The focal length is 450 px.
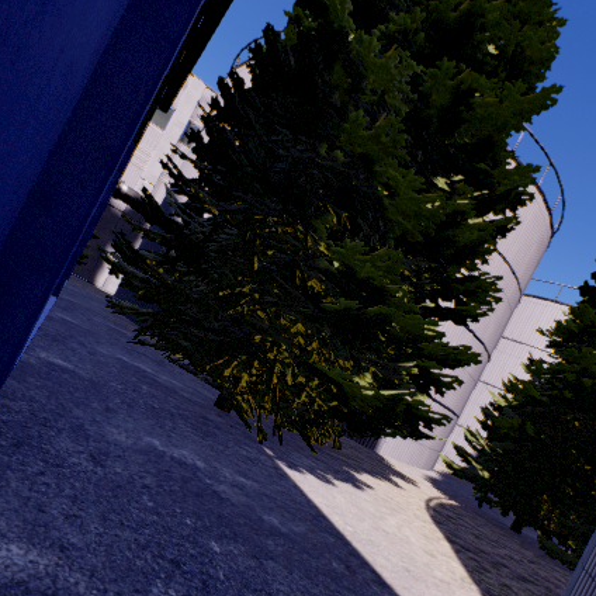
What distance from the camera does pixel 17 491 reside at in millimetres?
2723

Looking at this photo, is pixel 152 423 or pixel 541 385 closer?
pixel 152 423

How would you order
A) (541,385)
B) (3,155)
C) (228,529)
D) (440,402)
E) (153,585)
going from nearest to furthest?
(153,585) → (3,155) → (228,529) → (541,385) → (440,402)

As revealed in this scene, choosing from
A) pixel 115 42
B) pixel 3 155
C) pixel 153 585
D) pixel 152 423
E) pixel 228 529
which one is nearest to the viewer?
pixel 153 585

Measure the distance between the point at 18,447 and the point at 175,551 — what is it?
149cm

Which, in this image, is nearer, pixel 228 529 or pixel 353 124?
pixel 228 529

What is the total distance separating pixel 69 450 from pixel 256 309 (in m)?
3.90

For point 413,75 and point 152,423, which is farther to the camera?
point 413,75

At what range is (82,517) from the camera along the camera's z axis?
110 inches

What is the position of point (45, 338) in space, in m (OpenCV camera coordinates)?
(-4.27, 0.72, 7.42)

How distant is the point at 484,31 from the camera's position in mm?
8469

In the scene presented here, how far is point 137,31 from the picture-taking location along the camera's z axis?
14.1ft

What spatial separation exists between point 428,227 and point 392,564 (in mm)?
5152

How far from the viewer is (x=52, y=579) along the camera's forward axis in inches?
83.1

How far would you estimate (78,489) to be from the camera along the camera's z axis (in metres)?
3.11

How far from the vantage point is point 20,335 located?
13.2ft

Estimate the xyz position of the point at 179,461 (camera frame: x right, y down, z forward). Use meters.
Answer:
(-1.33, 1.84, 4.76)

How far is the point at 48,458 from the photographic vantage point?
11.0ft

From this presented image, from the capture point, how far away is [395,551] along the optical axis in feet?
18.0

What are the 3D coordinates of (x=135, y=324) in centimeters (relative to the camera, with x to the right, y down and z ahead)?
(-648, 114, 1764)

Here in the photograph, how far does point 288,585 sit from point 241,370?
491cm

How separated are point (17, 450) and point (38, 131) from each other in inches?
91.7

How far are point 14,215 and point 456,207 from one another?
768 centimetres
